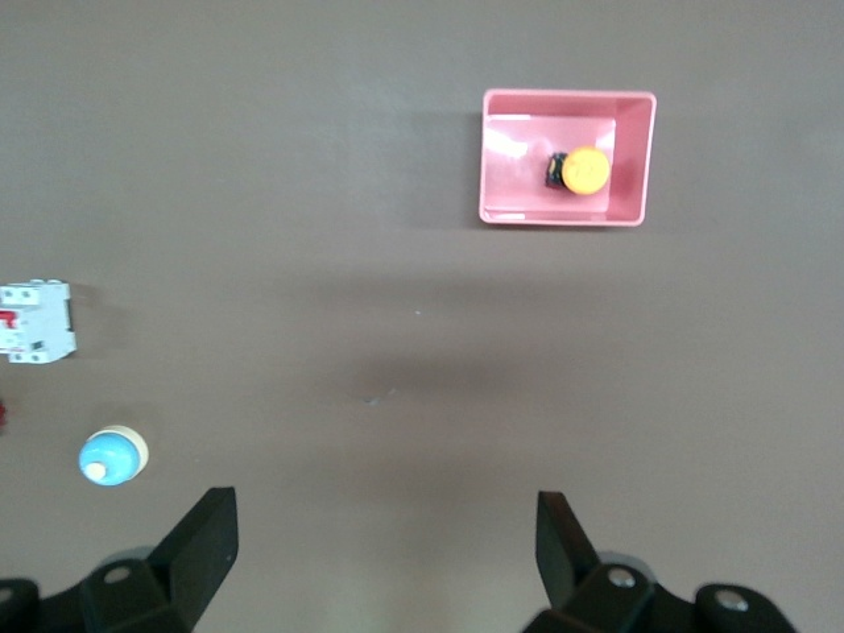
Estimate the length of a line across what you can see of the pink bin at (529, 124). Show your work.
True size ≈ 15.2 cm
Opposite edges: (482, 155), (650, 159)
Size in pixels = √((650 − 482)² + (159 − 155)²) = 168 px
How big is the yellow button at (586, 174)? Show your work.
True size ≈ 3.8 cm
Opposite edges: (586, 147), (586, 194)
Size in pixels = 194 − 147 = 47 px
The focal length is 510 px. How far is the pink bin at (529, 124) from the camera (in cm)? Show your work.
Distance = focal length × true size / size in pixels = 510 × 15.2 / 168 = 46.1 cm
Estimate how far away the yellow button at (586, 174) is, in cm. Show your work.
Distance = focal length × true size / size in pixels = 510 × 3.8 / 47 = 41.2 cm
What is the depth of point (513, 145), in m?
0.497
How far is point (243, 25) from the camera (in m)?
0.473
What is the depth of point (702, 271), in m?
0.526
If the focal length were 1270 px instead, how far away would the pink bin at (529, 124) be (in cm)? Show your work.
Distance = focal length × true size / size in pixels = 1270 × 15.2 / 168 = 114.9 cm
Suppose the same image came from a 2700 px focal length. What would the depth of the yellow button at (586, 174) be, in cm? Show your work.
Distance = focal length × true size / size in pixels = 2700 × 3.8 / 47 = 218.3 cm
